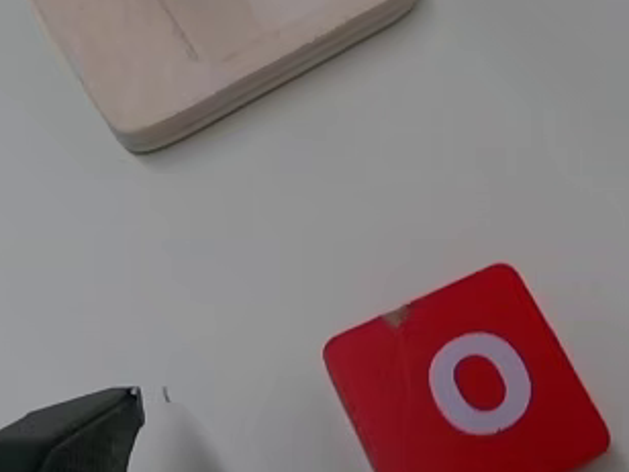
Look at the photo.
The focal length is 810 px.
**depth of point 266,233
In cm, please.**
approximately 11.8 centimetres

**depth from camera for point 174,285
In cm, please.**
approximately 11.6 centimetres

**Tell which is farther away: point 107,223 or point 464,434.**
point 107,223

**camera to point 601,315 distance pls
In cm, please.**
approximately 10.8 centimetres

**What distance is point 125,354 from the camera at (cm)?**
approximately 11.2 centimetres

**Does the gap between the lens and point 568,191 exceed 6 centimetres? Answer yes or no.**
yes

